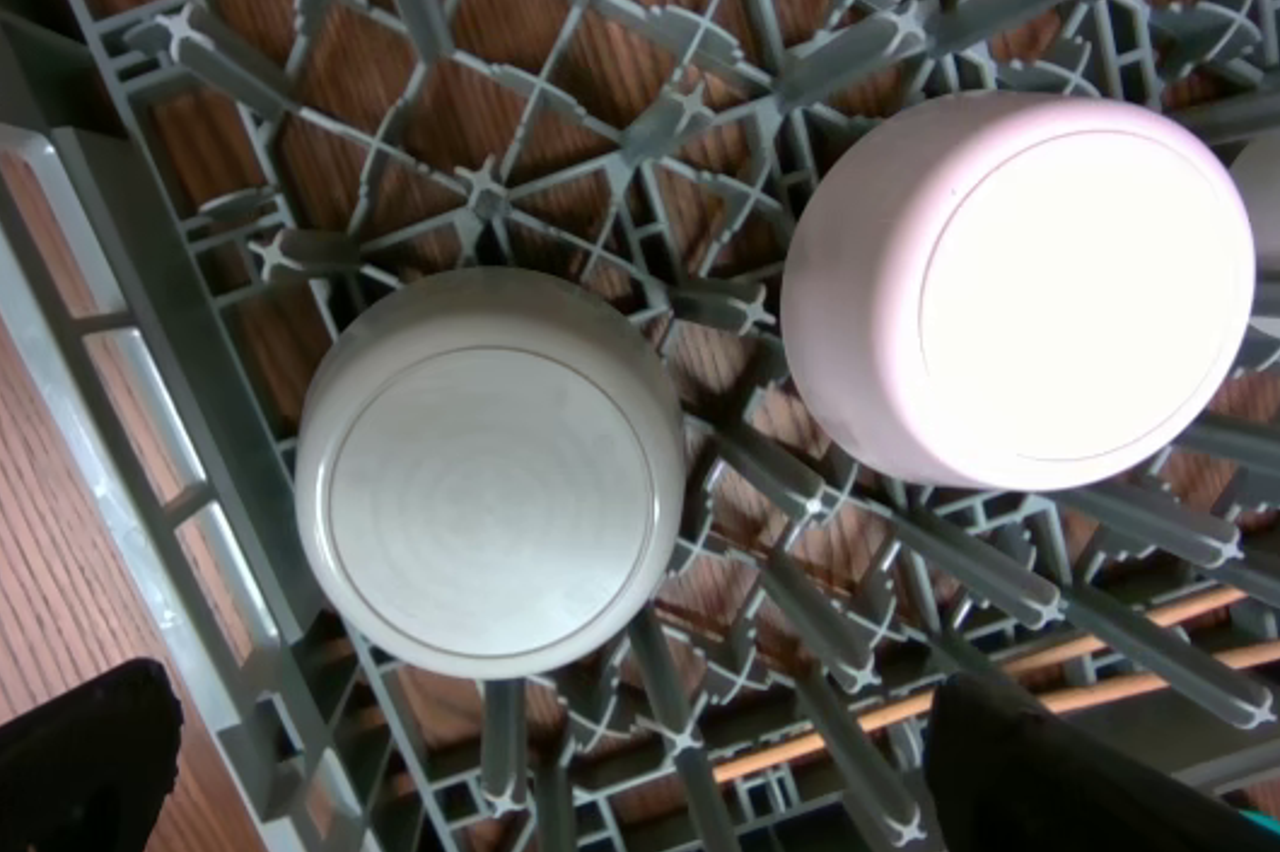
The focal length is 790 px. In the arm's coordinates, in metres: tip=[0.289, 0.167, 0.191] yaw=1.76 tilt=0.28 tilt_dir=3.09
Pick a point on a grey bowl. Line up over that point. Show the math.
Grey bowl: pixel (486, 471)
Where the gripper would land: (525, 488)
Gap right in the picture ≈ -0.009 m
Gap up in the picture ≈ 0.004 m
Picture right, in the arm's axes = (cos(yaw), sin(yaw)) = (cos(1.76), sin(1.76)) = (-0.188, 0.982)
Picture up, in the arm's axes = (-sin(yaw), cos(yaw)) = (-0.982, -0.188)
Move = gap right * picture right + gap up * picture up = -0.009 * (-0.188, 0.982) + 0.004 * (-0.982, -0.188) = (-0.002, -0.010) m
Target = tip + move = (0.289, 0.167) + (-0.002, -0.010) = (0.287, 0.157) m
Distance to move = sqrt((-0.002)^2 + (-0.010)^2) = 0.010 m
Lined up before the move (within 0.02 m)? 0.010 < 0.02, so yes
